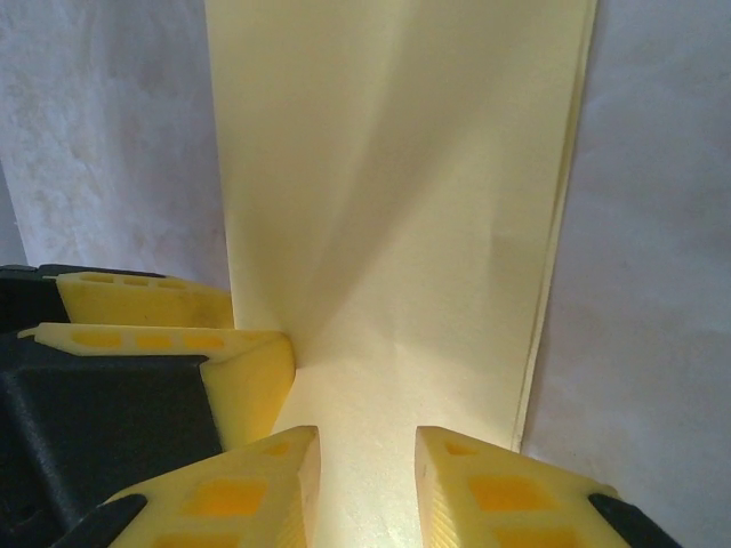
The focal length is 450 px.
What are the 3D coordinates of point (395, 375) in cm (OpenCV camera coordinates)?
(0.8, 2.5, 11.9)

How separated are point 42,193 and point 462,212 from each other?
0.396 metres

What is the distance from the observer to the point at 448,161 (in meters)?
0.092

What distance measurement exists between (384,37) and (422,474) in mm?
90

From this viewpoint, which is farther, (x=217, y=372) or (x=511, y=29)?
(x=217, y=372)

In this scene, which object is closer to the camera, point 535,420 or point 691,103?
point 691,103

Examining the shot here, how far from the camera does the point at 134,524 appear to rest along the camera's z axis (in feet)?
0.187

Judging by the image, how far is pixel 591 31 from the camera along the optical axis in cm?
6.9

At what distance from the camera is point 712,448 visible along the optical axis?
0.071 metres

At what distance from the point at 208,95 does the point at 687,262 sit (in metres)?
0.144

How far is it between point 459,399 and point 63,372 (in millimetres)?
83

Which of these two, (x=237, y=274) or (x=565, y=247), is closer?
(x=565, y=247)

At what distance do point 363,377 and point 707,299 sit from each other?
0.277 ft

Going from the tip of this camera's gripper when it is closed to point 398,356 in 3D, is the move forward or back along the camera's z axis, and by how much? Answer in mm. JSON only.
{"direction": "forward", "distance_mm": 23}

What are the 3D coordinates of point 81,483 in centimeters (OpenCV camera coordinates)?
(-5.8, 4.2, 9.1)

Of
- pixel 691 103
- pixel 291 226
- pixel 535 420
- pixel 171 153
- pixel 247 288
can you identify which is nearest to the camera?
pixel 691 103

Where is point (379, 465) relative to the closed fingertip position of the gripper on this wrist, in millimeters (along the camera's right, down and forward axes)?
(4, 20, 40)

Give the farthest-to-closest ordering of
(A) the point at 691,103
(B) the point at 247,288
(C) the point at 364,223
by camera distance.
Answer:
(B) the point at 247,288
(C) the point at 364,223
(A) the point at 691,103

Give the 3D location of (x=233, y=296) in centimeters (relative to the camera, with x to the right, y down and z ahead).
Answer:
(-4.9, 0.6, 16.7)

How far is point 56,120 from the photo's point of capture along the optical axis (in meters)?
0.286

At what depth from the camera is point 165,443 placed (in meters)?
0.098

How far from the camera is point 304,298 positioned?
13.9 centimetres

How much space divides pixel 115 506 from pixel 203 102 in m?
0.132

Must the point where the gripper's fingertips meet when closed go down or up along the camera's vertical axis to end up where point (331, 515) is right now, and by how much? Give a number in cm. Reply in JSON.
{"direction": "down", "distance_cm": 4.9}

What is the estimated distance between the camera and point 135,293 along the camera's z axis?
0.487 ft

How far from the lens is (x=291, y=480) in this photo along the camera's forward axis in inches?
2.67

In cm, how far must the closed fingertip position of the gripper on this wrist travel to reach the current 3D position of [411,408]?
2.7
